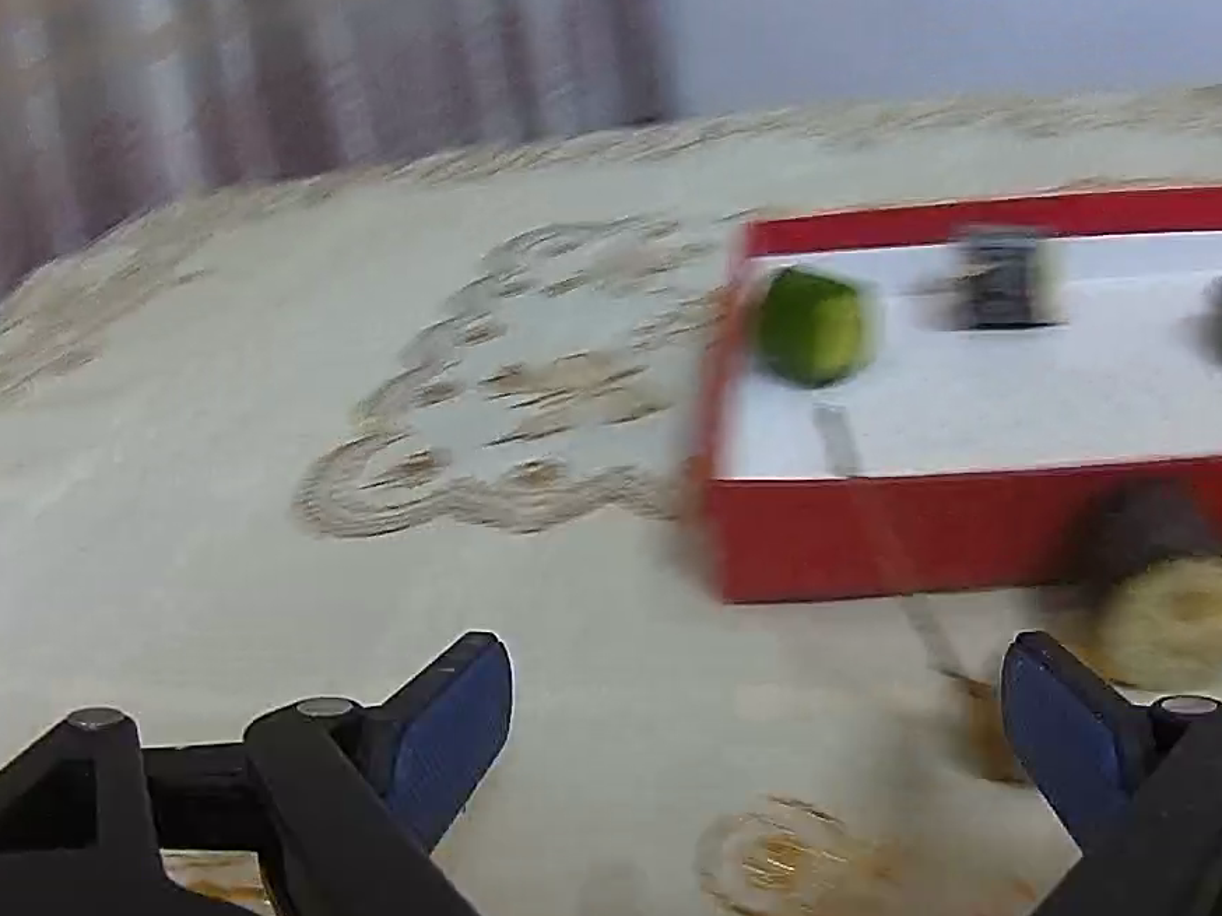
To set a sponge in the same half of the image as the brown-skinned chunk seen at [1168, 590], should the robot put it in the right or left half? Right.
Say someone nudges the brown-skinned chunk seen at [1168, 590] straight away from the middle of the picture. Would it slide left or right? Right.
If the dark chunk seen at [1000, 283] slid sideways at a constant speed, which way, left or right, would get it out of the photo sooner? Right.
